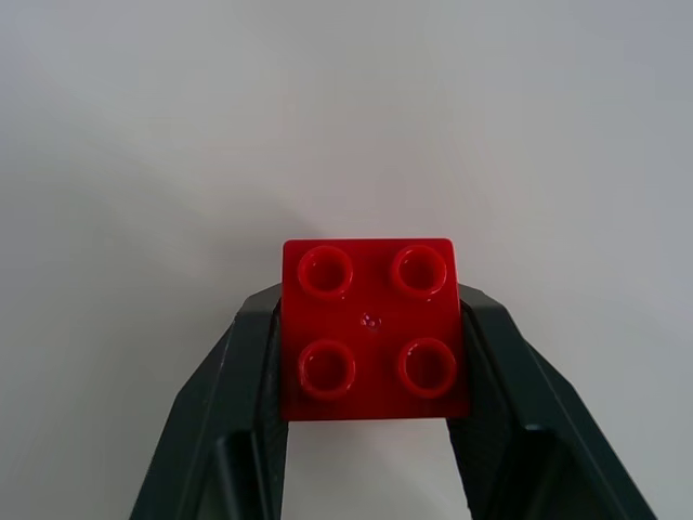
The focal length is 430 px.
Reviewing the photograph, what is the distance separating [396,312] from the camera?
76 millimetres

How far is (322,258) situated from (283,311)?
1.2 cm

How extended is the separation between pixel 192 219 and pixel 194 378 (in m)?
0.07

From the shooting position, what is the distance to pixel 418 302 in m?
0.08

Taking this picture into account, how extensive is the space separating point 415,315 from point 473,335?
0.01 m

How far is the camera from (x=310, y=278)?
0.253 feet

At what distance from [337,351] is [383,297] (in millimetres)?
13

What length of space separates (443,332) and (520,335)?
0.49 inches

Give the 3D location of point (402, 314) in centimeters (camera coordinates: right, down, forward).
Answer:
(1.1, 1.0, 7.6)

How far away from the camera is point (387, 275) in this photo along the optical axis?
7.8 centimetres

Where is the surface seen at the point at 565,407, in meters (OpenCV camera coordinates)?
(0.032, 0.021, 0.060)

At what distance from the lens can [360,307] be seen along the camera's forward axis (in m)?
0.08

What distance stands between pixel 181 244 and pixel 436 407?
0.270 feet

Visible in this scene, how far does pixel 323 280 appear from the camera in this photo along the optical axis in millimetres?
78

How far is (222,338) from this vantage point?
7.0 cm

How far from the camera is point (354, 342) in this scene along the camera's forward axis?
0.07 m

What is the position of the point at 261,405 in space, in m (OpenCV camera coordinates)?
(-0.011, 0.020, 0.059)

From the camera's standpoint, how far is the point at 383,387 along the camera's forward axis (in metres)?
0.07
